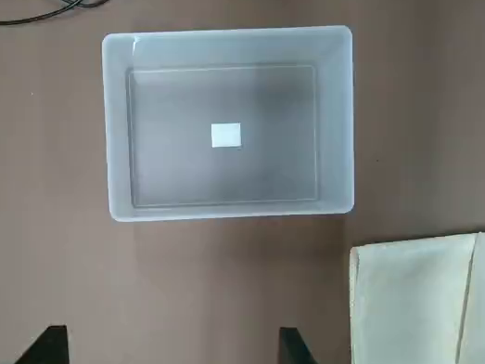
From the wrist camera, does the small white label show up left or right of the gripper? Right
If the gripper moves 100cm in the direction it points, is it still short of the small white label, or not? No
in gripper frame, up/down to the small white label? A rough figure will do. Up: 13cm
